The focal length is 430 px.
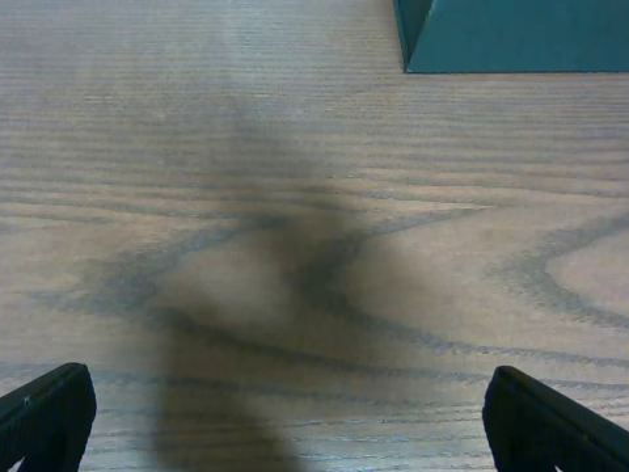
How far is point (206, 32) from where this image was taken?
261 millimetres

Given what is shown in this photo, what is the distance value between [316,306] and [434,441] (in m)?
0.078

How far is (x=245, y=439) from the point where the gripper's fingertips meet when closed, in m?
0.104

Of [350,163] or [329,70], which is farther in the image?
[329,70]

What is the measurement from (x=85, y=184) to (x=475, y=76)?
9.21 inches

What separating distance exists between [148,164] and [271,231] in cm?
7.7

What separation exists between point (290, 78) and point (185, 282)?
136 mm

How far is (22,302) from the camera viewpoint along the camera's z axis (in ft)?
0.631

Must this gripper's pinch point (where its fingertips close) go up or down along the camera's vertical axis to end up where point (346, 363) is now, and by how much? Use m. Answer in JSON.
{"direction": "down", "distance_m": 0.025}

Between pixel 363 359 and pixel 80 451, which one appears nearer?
pixel 80 451

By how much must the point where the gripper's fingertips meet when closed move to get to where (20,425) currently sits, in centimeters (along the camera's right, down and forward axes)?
(-4.2, -0.2, -2.7)

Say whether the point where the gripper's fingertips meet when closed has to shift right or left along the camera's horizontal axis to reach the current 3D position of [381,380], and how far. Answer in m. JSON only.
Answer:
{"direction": "right", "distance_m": 0.038}

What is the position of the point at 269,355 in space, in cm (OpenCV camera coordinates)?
(-2.1, 5.5, 19.4)

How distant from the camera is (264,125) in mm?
239

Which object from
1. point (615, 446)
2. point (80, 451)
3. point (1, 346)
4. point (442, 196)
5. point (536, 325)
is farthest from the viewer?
point (442, 196)

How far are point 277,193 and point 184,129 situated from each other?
2.58 inches

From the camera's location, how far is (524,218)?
0.232 metres

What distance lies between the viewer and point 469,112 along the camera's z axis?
254 millimetres

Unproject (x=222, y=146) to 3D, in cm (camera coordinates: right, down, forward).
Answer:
(-5.1, -4.9, 23.2)

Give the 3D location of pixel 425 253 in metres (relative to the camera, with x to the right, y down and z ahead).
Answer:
(0.055, 0.009, 0.219)

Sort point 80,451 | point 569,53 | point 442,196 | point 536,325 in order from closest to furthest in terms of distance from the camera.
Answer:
1. point 80,451
2. point 536,325
3. point 442,196
4. point 569,53

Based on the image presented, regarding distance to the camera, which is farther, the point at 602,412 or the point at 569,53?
the point at 569,53

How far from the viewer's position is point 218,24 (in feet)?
0.866

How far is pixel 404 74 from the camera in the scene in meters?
0.261

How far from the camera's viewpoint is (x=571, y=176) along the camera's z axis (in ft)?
0.801

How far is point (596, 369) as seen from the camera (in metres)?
0.206
